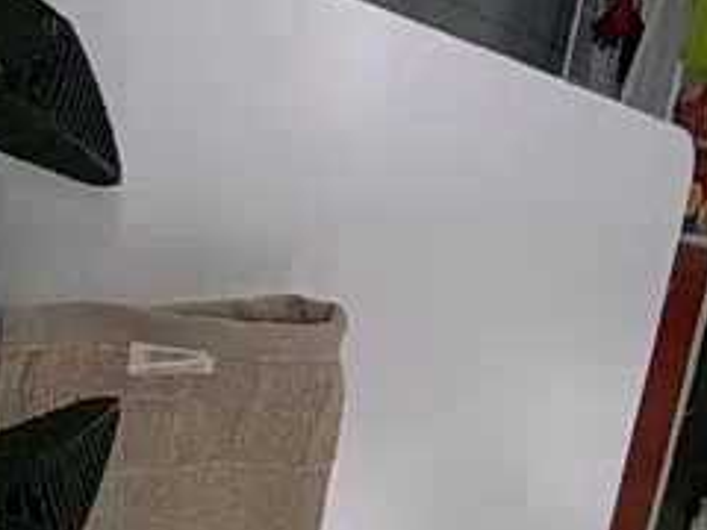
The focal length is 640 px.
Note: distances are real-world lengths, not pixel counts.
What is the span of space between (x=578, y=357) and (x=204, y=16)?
354 millimetres

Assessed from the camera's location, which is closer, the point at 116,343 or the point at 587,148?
the point at 116,343

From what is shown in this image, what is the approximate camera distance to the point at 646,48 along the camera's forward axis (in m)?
1.718

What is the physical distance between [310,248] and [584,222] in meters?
0.229

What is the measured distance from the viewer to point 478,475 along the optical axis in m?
0.406

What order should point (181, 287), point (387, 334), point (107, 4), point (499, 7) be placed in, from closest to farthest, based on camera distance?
point (107, 4) < point (181, 287) < point (387, 334) < point (499, 7)

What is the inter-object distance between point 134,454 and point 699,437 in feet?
11.656

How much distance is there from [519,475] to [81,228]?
34.8 cm

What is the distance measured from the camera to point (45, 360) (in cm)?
20.5

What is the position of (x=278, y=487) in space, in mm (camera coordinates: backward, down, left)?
(-265, 94, 32)

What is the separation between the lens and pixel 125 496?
233 millimetres

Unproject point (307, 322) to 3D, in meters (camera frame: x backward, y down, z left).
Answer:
(-0.256, 0.023, 0.018)

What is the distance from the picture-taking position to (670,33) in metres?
1.699

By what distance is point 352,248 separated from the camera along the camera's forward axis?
11.64 inches

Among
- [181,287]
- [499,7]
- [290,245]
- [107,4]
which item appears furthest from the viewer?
[499,7]

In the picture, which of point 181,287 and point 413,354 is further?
point 413,354

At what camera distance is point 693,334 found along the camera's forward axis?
284.7cm

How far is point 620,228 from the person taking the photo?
1.518 ft

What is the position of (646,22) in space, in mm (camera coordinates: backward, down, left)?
(-1713, -644, -777)

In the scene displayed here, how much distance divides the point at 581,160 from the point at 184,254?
27.7cm

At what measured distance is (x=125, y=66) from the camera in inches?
8.43

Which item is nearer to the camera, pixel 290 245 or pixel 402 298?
pixel 290 245

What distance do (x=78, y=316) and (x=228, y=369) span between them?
0.190 feet
